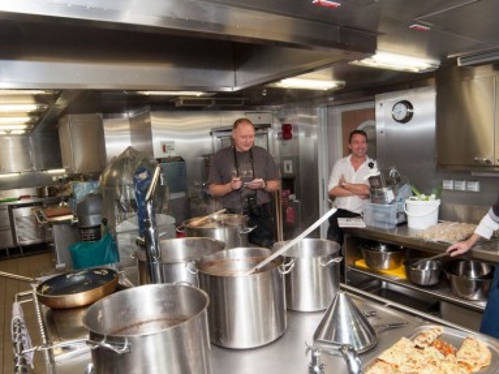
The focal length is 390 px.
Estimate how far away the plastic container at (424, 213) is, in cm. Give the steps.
Edges: (405, 212), (439, 212)
Actual size ~ 28.9 cm
Size in the image = 439 - 405 = 34 px
Depth = focal length * actual size / size in the image = 390 * 28.9 / 34 = 331.5 cm
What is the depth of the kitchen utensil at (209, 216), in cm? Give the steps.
Edges: (188, 224), (226, 210)
Actual size ~ 21.4 cm
Size in the image = sqrt((226 - 188)**2 + (224 - 210)**2) = 40 px
Depth = focal length * actual size / size in the image = 390 * 21.4 / 40 = 208.7 cm
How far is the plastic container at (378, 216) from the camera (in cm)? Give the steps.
Edges: (362, 215), (397, 215)
Actual size ~ 30.8 cm
Size in the image = 397 - 362 = 35 px
Depth = focal length * actual size / size in the image = 390 * 30.8 / 35 = 343.2 cm
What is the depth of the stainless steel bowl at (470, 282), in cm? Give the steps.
Edges: (445, 272), (493, 272)
Actual size ~ 34.5 cm
Size in the image = 493 - 445 = 48 px
Depth = focal length * actual size / size in the image = 390 * 34.5 / 48 = 280.3 cm
